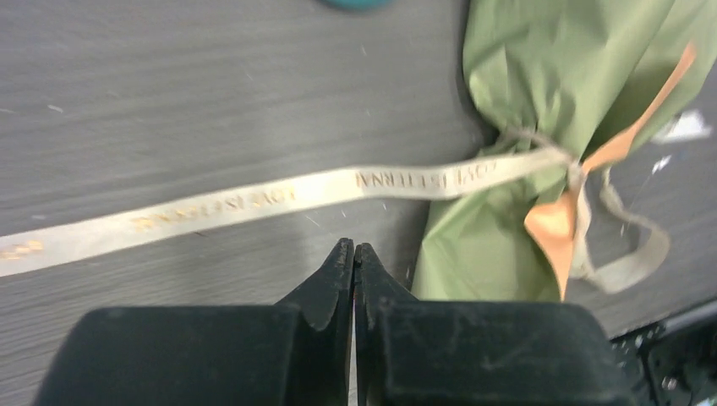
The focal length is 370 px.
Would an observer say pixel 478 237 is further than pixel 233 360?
Yes

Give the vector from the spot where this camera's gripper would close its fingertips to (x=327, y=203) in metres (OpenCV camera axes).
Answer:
(-0.021, -0.019, 0.135)

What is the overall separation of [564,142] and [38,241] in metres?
0.37

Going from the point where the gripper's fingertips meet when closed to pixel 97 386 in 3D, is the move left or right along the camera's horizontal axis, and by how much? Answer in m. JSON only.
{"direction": "left", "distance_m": 0.019}

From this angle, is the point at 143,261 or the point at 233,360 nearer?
the point at 233,360

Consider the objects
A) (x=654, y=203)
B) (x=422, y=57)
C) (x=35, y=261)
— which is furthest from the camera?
(x=654, y=203)

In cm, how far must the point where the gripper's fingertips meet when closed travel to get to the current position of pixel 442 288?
12.8

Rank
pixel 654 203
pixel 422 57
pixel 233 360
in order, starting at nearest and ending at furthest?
pixel 233 360 < pixel 422 57 < pixel 654 203

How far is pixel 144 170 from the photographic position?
0.25m

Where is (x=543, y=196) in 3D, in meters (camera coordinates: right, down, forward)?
(0.137, -0.006, 0.270)

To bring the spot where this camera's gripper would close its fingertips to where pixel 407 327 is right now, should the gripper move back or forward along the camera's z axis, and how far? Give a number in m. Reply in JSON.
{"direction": "back", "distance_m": 0.116}

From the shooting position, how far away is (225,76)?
10.63 inches

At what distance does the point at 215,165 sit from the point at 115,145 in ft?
0.22

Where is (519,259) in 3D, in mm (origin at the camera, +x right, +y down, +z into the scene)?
(121, 40, 273)

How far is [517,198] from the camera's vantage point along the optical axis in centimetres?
27.8

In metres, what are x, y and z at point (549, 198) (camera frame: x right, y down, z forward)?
(0.141, -0.005, 0.268)

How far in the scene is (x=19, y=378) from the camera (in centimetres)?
22.5

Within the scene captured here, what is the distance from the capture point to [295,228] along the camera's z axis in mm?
276

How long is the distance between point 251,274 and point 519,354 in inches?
10.02

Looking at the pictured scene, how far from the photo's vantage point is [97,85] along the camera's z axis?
0.25 metres

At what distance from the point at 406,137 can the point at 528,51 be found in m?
0.11

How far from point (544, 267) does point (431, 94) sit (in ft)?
0.55

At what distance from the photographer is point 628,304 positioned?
35.7 centimetres

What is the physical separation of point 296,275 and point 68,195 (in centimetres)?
16.0

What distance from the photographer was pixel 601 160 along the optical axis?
0.27m

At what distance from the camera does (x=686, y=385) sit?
360 mm

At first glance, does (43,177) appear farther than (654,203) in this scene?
No
